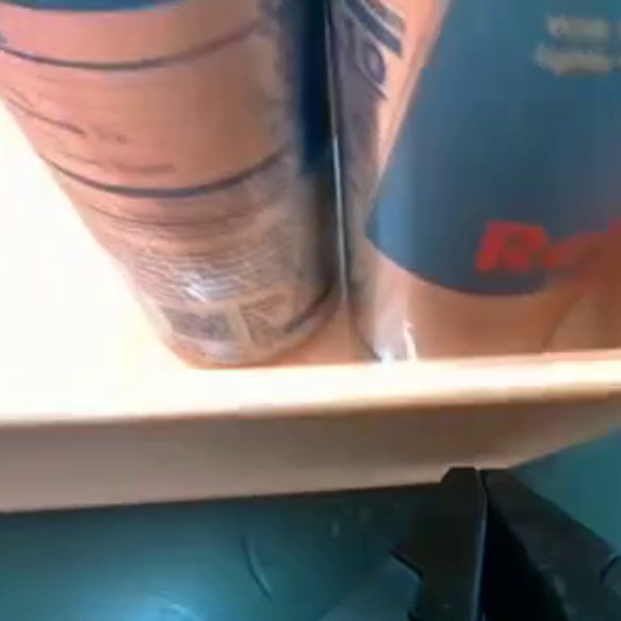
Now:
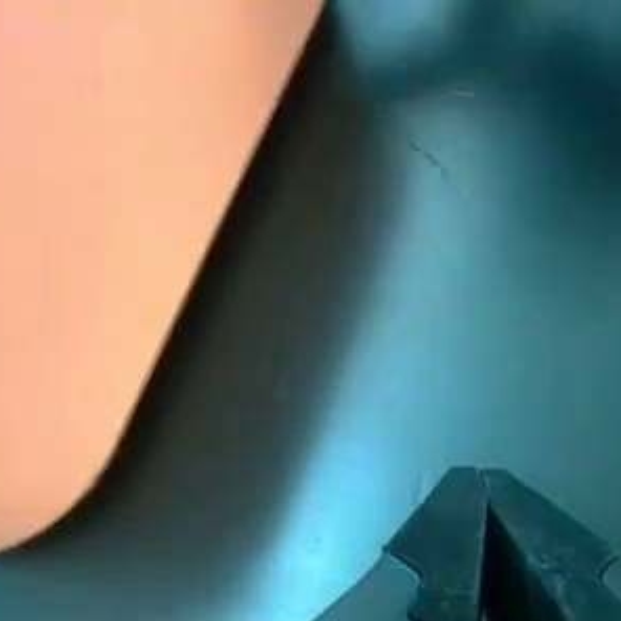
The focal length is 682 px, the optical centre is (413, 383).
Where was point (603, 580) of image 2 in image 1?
on the gripper
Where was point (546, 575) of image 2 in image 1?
on the gripper
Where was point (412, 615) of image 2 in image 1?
on the gripper
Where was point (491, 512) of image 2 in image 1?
on the gripper
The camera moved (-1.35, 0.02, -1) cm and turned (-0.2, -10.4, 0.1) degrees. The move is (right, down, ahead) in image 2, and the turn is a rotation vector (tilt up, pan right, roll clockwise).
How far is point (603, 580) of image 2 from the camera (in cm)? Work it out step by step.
Match in image 1: it moves with the camera, so can't triangulate
Depth ≈ 6.8 cm
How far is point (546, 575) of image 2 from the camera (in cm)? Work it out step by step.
Match in image 1: it moves with the camera, so can't triangulate
Depth ≈ 6.9 cm
